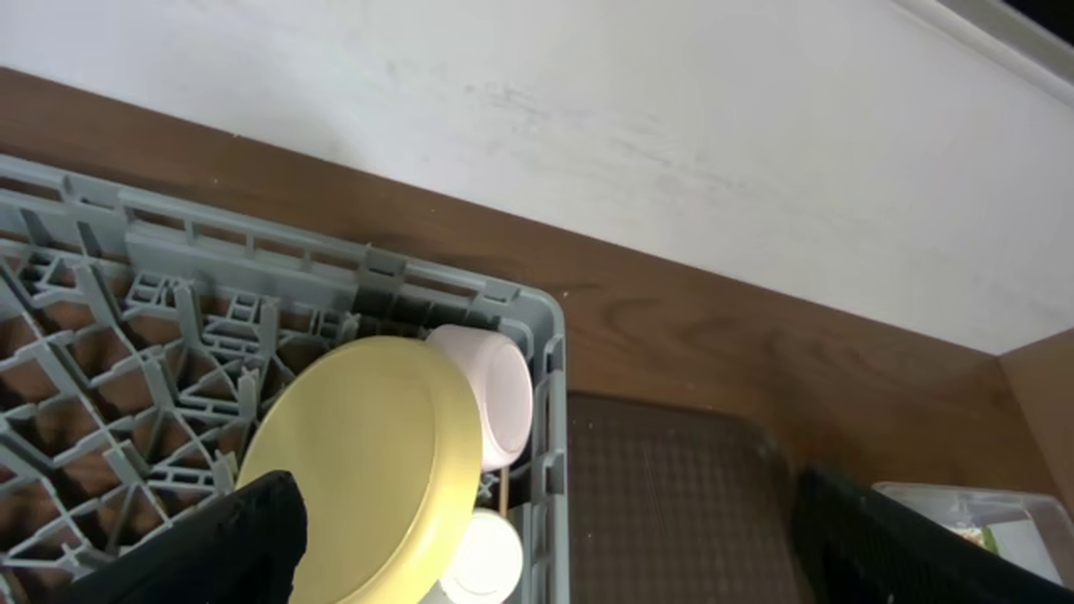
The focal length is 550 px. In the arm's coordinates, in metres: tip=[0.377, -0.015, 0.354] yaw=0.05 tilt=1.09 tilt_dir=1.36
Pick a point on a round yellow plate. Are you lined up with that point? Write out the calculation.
Round yellow plate: at (371, 426)
Where the gripper would land if it went straight down: below the picture
Error right in the picture ≈ 0.003 m
Error up in the picture ≈ 0.088 m
Picture right, in the arm's axes = (cos(yaw), sin(yaw)) = (cos(0.05), sin(0.05)) = (0.999, 0.050)
Picture up, in the arm's axes = (-sin(yaw), cos(yaw)) = (-0.050, 0.999)
Move = error right × picture right + error up × picture up = 0.003 × (0.999, 0.050) + 0.088 × (-0.050, 0.999) = (-0.001, 0.088) m
Target = tip + move = (0.377, -0.015) + (-0.001, 0.088) = (0.376, 0.073) m
Length of the move = √((-0.001)² + 0.088²) = 0.088 m
Lined up (within 0.02 m)? 0.088 ≥ 0.02, so no
